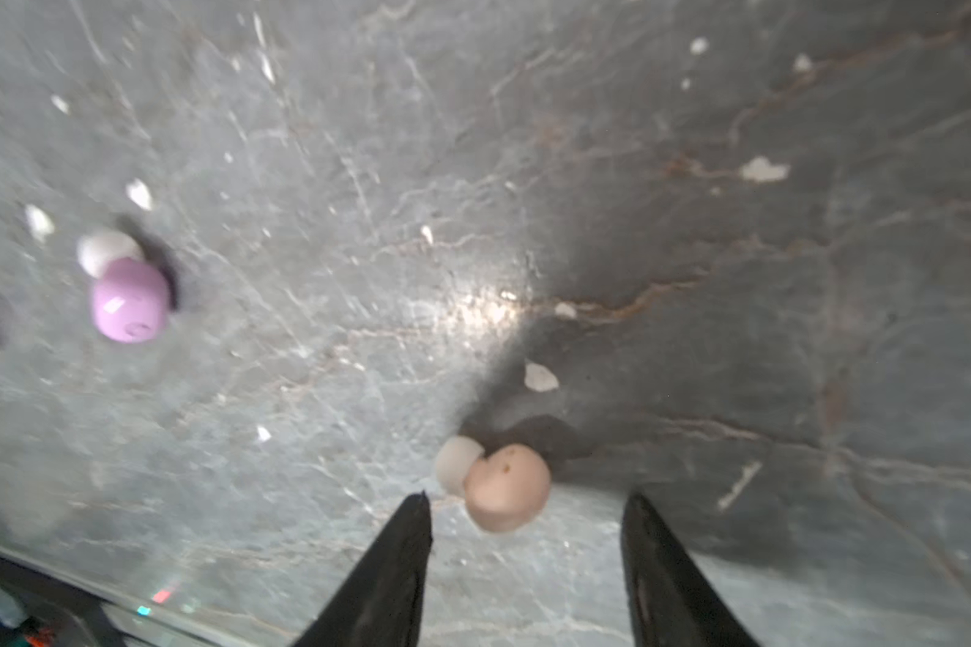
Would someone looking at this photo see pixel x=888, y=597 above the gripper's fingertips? no
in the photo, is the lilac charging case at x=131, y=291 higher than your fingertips yes
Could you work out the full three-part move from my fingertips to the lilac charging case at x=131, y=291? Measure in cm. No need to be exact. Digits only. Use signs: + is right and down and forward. [-10, -4, +3]
